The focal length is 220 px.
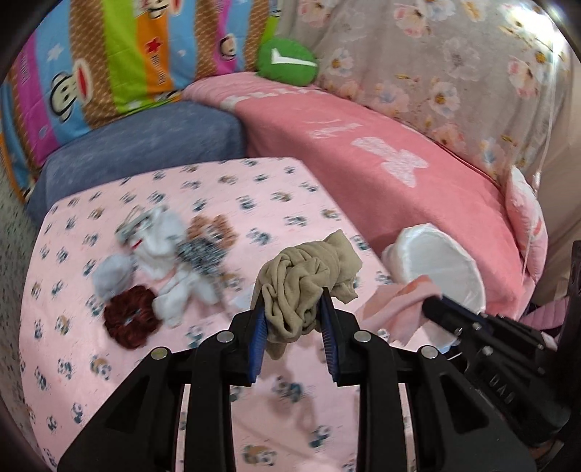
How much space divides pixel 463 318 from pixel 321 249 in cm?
11.7

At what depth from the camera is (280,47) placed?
34.53 inches

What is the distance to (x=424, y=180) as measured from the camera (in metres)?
0.537

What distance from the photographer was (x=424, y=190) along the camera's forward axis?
19.56 inches

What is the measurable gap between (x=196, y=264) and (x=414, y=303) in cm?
22.1

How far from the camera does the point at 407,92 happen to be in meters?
0.790

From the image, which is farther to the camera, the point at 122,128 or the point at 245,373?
the point at 122,128

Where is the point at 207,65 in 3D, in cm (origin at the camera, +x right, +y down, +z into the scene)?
(-39.7, -77.7, 73.0)

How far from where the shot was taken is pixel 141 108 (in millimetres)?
636

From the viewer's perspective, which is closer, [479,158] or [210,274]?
[210,274]

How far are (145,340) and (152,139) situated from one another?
1.872ft

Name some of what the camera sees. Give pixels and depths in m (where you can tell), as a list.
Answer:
- tan scrunchie [214, 225]: 0.326 m
- leopard-print scrunchie [203, 254]: 0.234 m
- pink blanket [363, 153]: 0.537 m
- knotted beige stocking [309, 275]: 0.119 m
- panda-print pink sheet [136, 366]
- dark red scrunchie [131, 316]: 0.203 m

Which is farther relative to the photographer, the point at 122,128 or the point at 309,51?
the point at 309,51

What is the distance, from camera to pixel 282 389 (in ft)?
0.681

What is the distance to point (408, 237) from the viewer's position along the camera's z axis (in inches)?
15.44

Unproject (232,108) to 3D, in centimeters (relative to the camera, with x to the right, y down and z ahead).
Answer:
(-22.1, -45.7, 67.0)

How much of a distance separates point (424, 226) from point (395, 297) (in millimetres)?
321

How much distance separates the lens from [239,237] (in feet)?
1.097
